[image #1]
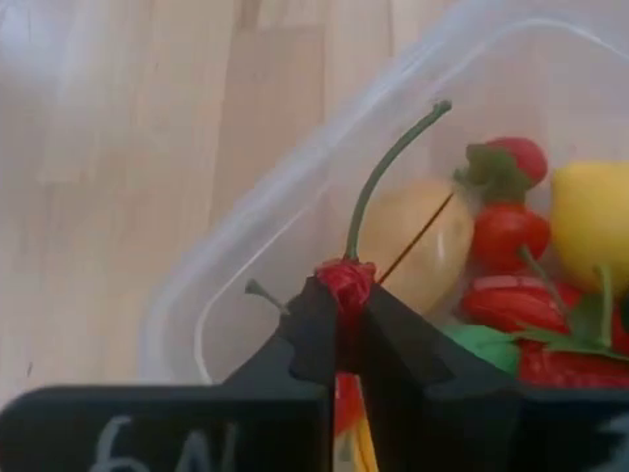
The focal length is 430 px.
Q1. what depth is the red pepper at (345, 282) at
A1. I'd estimate 3.7 in.

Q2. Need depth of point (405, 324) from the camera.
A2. 3.0 in.

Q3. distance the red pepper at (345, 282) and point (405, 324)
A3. My estimate is 0.8 in.

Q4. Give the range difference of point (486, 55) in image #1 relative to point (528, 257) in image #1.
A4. Approximately 2.0 in.

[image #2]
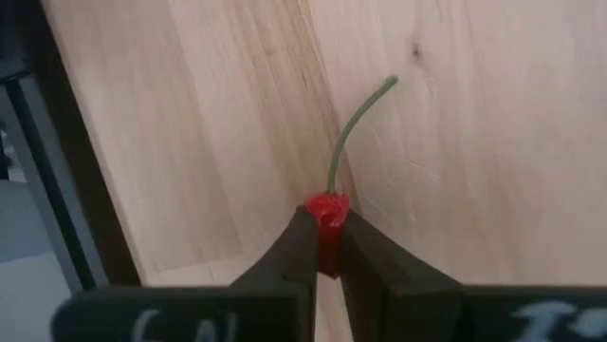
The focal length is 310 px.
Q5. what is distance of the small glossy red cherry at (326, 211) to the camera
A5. The small glossy red cherry at (326, 211) sits about 3.6 in away.

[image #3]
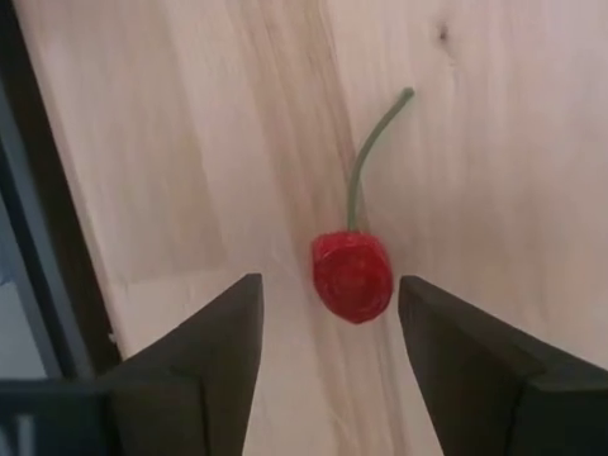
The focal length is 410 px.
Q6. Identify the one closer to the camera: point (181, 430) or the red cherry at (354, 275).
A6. Point (181, 430) is nearer the lens.

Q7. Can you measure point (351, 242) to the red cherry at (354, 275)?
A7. approx 0.4 in

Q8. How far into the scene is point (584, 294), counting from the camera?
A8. Depth: 4.7 in.

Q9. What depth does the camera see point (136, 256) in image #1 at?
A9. I'd say 7.3 in.

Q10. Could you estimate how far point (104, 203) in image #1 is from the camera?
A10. It's roughly 7.6 in from the lens.

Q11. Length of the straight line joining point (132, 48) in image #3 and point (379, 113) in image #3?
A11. Around 3.1 in, point to point.

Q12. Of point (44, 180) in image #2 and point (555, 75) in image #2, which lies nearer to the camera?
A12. Point (555, 75) in image #2 is closest.

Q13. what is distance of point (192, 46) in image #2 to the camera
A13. Roughly 4.1 in.

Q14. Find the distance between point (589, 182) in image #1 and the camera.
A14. Roughly 5.2 in.

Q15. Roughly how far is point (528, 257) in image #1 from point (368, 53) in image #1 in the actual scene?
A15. ~4.7 in

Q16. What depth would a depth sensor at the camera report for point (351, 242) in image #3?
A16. It's roughly 4.5 in from the lens.

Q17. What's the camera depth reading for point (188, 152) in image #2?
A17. Somewhere near 4.3 in.

